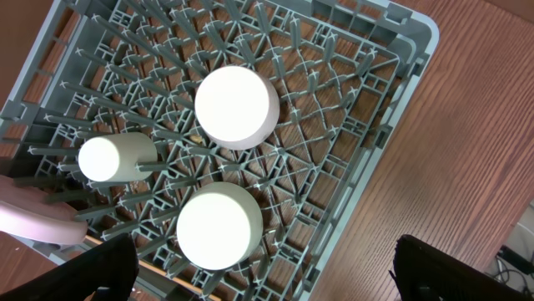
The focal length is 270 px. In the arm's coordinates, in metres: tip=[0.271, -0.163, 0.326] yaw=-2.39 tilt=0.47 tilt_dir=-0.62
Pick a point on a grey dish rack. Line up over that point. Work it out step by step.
Grey dish rack: pixel (342, 53)
Spot straight below the gripper: (286, 178)
Error right in the picture: about 0.085 m
Error up in the picture: about 0.194 m
Picture right, in the arm's axes = (cos(yaw), sin(yaw)) = (cos(-2.39), sin(-2.39)) = (-0.731, -0.683)
Picture up, in the arm's axes = (-sin(yaw), cos(yaw)) = (0.683, -0.731)
Move = error right * picture right + error up * picture up = 0.085 * (-0.731, -0.683) + 0.194 * (0.683, -0.731) = (0.070, -0.200) m
Target = tip + move = (0.271, -0.163) + (0.070, -0.200) = (0.341, -0.363) m
Length of the move = sqrt(0.070^2 + (-0.200)^2) = 0.212 m
Lined up already (within 0.02 m)? 0.212 >= 0.02, so no
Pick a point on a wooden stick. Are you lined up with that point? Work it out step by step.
Wooden stick: pixel (158, 271)
Spot straight below the gripper: (286, 178)
Error right in the picture: about -0.195 m
Error up in the picture: about -0.146 m
Picture right, in the arm's axes = (cos(yaw), sin(yaw)) = (cos(-2.39), sin(-2.39)) = (-0.731, -0.683)
Picture up, in the arm's axes = (-sin(yaw), cos(yaw)) = (0.683, -0.731)
Move = error right * picture right + error up * picture up = -0.195 * (-0.731, -0.683) + (-0.146) * (0.683, -0.731) = (0.043, 0.240) m
Target = tip + move = (0.271, -0.163) + (0.043, 0.240) = (0.314, 0.077) m
Length of the move = sqrt(0.043^2 + 0.240^2) = 0.244 m
Lined up (within 0.02 m)? 0.244 >= 0.02, so no
